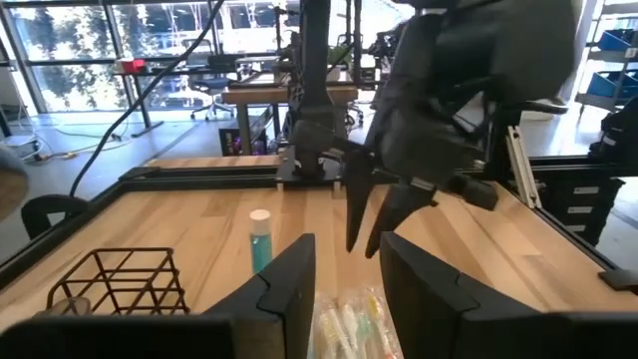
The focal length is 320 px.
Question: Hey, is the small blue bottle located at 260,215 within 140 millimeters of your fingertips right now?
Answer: no

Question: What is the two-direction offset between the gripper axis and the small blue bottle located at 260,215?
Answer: left: 76 millimeters, down: 96 millimeters

